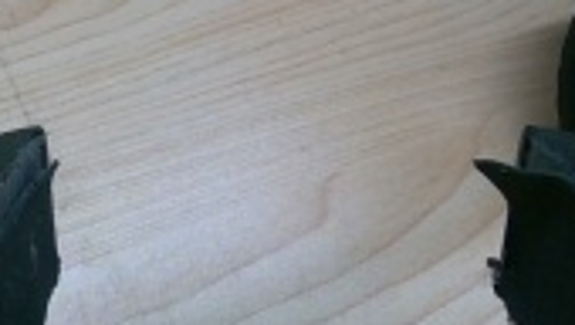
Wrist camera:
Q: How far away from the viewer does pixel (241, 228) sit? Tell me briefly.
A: Measured from the camera, pixel (241, 228) is 19.3 cm away.
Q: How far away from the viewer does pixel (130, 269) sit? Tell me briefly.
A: Measured from the camera, pixel (130, 269) is 18.2 cm away.
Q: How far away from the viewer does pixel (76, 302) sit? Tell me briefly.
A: Measured from the camera, pixel (76, 302) is 17.4 cm away.
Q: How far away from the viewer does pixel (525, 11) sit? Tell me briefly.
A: Measured from the camera, pixel (525, 11) is 26.0 cm away.
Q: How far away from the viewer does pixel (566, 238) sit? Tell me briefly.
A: Measured from the camera, pixel (566, 238) is 9.4 cm away.
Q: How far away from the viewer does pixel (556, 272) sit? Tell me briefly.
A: Measured from the camera, pixel (556, 272) is 9.6 cm away.
